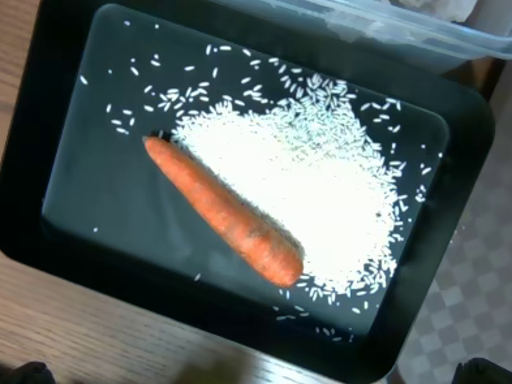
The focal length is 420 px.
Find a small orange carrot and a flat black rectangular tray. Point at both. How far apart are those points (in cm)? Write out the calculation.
Small orange carrot: at (222, 232), depth ≈ 27.4 cm
Flat black rectangular tray: at (28, 181), depth ≈ 28.4 cm
Difference across the image ≈ 13.6 cm
Depth difference = 28.4 − 27.4 = 1.0 cm
Distance = √(difference across the image² + depth difference²) = √(13.6² + 1.0²) = 13.6 cm
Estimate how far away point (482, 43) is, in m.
0.177
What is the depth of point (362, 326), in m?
0.293
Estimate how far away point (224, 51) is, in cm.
27.5
